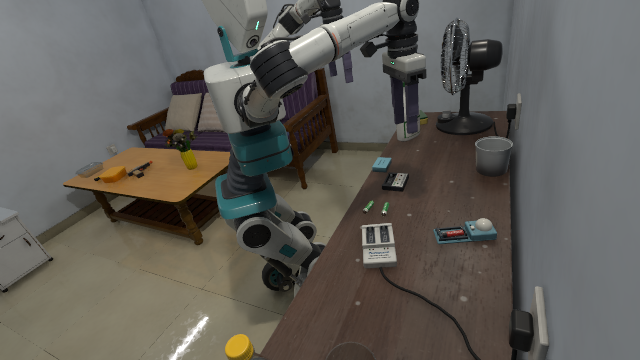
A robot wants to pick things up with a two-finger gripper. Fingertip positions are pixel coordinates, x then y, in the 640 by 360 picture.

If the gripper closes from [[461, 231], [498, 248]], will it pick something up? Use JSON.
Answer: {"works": false, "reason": "finger_hits_object"}

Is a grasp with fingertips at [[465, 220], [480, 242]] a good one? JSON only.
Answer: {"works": true}

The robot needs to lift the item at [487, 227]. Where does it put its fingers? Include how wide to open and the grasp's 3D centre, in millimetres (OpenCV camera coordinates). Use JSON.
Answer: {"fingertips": [[460, 222], [480, 242]], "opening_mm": 79, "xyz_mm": [358, 125, 769]}

